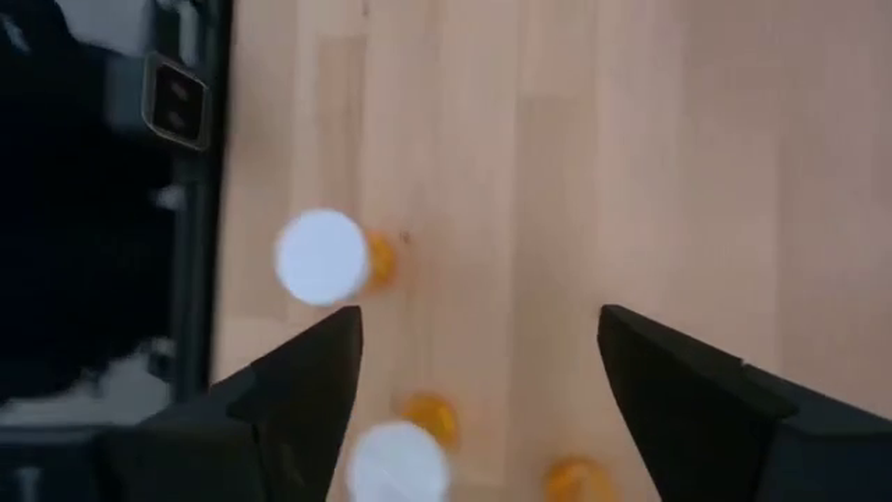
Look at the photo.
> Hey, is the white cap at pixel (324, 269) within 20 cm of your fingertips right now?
Yes.
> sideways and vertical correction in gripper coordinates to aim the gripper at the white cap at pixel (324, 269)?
6.5 cm left, then 2.6 cm down.
